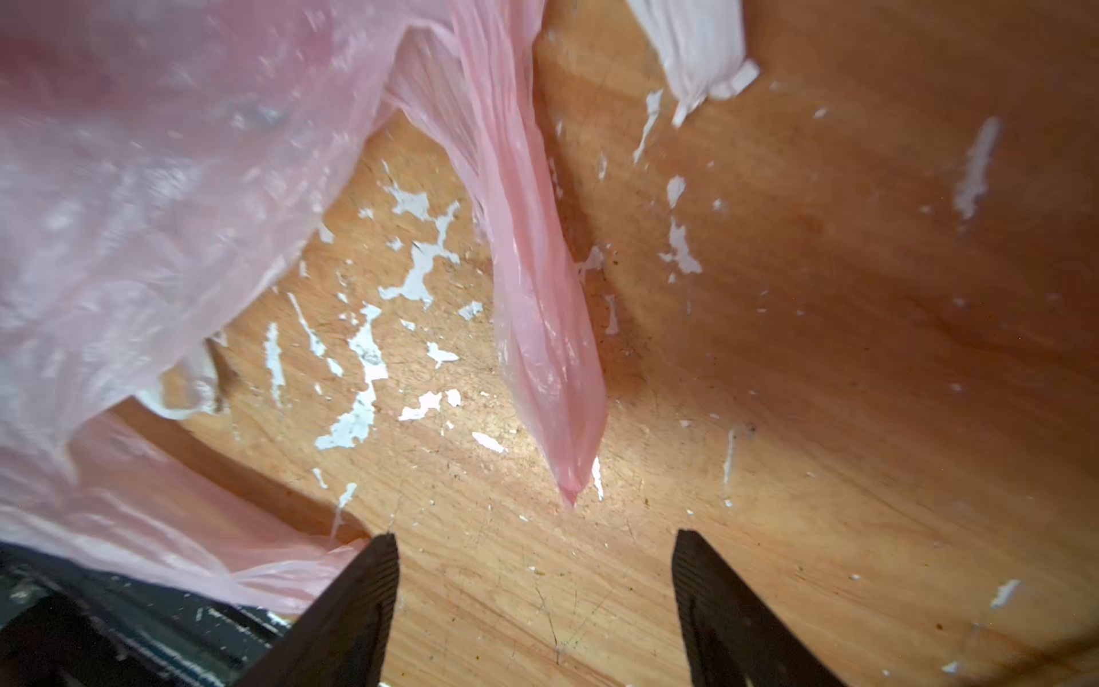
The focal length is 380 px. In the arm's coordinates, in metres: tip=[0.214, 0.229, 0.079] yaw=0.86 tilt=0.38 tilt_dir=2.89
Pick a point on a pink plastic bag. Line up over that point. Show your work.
Pink plastic bag: pixel (120, 256)
Where the gripper would land: (564, 459)
Error right in the picture ≈ -0.188 m
Error up in the picture ≈ 0.072 m
Picture right, in the arm's axes = (cos(yaw), sin(yaw)) = (cos(0.86), sin(0.86)) = (0.652, 0.758)
Picture up, in the arm's axes = (-sin(yaw), cos(yaw)) = (-0.758, 0.652)
Move = error right · picture right + error up · picture up = -0.188 · (0.652, 0.758) + 0.072 · (-0.758, 0.652) = (-0.177, -0.096) m
New position = tip + move = (0.214, 0.229) + (-0.177, -0.096) = (0.037, 0.133) m
Length of the move = √((-0.177)² + (-0.096)²) = 0.201 m
Lined up before the move (within 0.02 m)? 0.201 ≥ 0.02, so no
